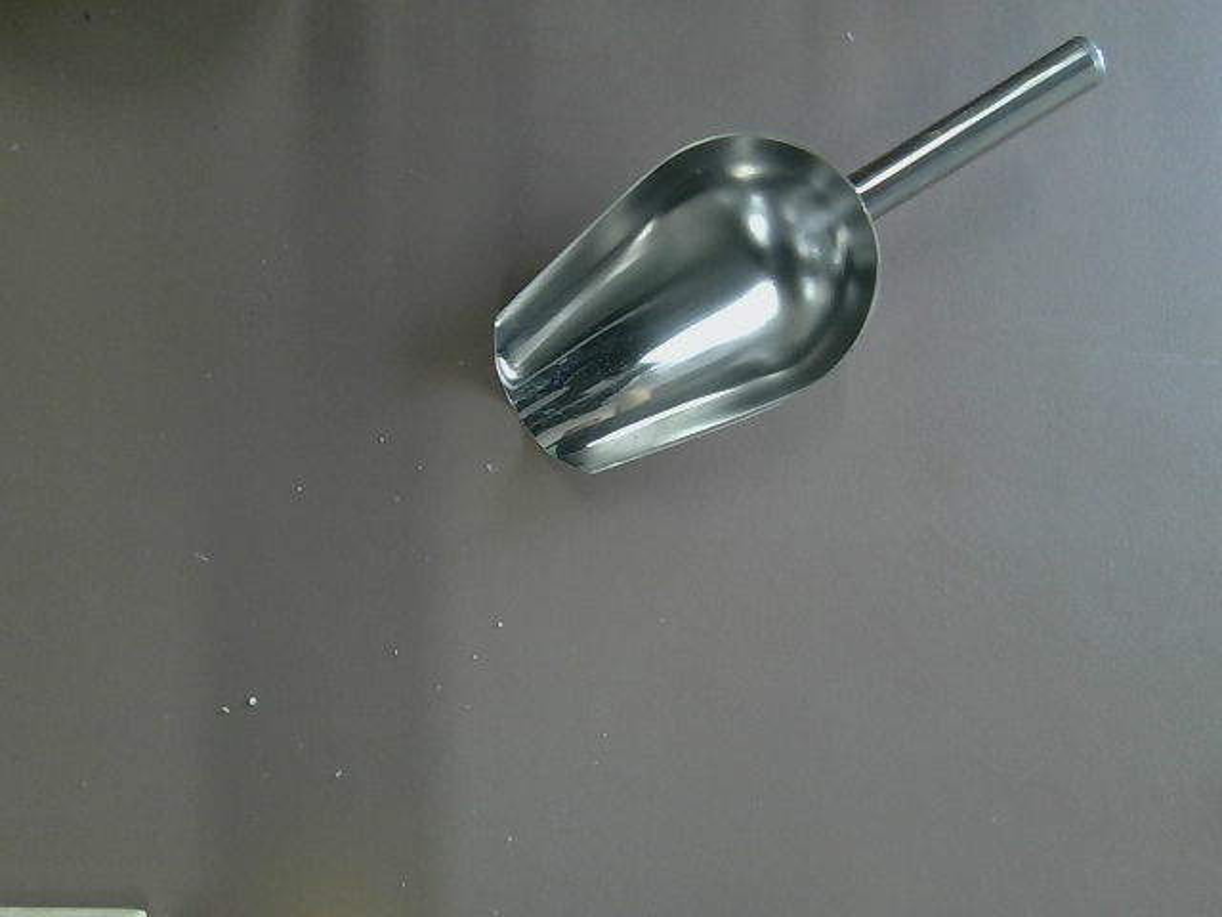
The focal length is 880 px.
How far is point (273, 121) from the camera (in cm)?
34.5
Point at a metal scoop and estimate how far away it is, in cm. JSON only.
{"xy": [688, 325], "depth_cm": 32.6}
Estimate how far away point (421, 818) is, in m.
0.35
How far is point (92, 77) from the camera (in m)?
0.34
